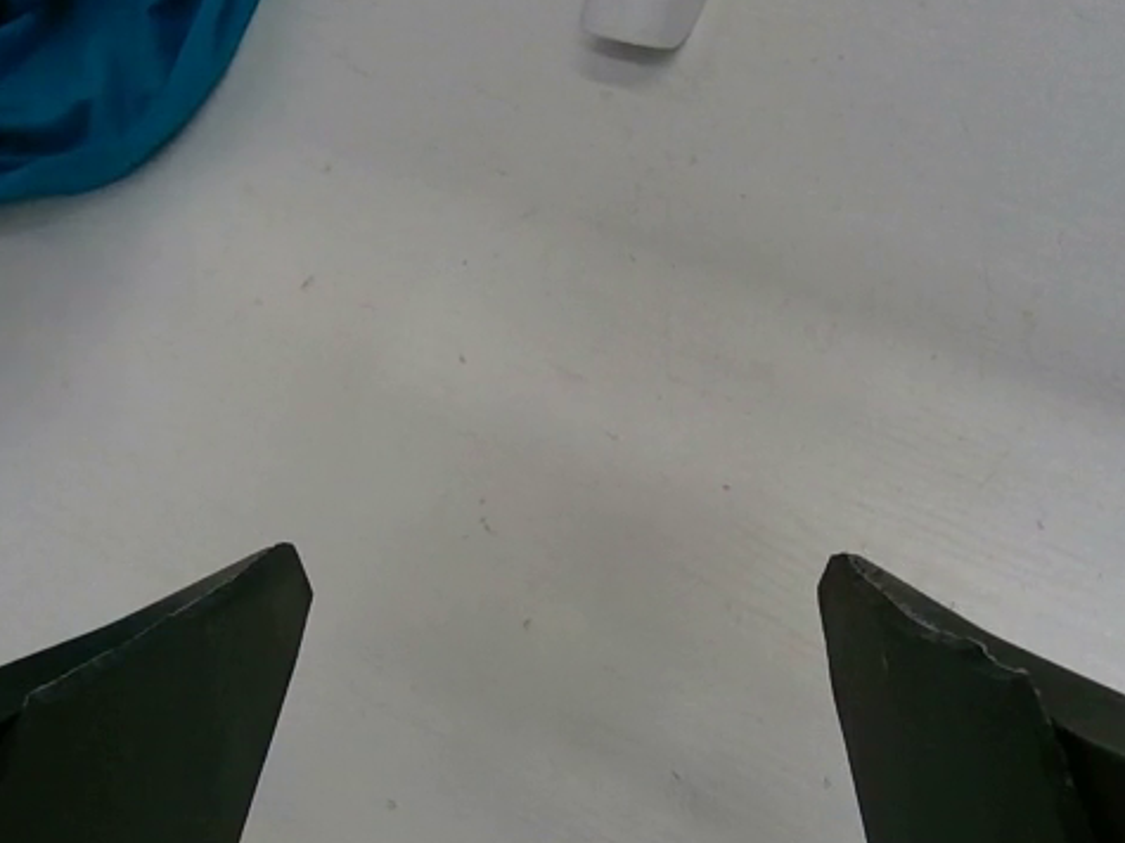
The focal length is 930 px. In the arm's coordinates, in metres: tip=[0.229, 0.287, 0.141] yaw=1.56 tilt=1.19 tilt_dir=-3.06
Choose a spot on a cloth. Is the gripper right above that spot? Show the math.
Cloth: at (22, 86)
Spot straight below the gripper: (675, 654)
Offset right in the image ~ -0.253 m
Offset up in the image ~ 0.222 m
Image right, in the arm's axes = (cos(yaw), sin(yaw)) = (cos(1.56), sin(1.56)) = (0.011, 1.000)
Image up, in the arm's axes = (-sin(yaw), cos(yaw)) = (-1.000, 0.011)
Move = offset right * image right + offset up * image up = -0.253 * (0.011, 1.000) + 0.222 * (-1.000, 0.011) = (-0.225, -0.251) m
New position = tip + move = (0.229, 0.287) + (-0.225, -0.251) = (0.004, 0.036) m
Distance to move = sqrt((-0.225)**2 + (-0.251)**2) = 0.337 m
Lined up (within 0.02 m)? 0.337 >= 0.02, so no
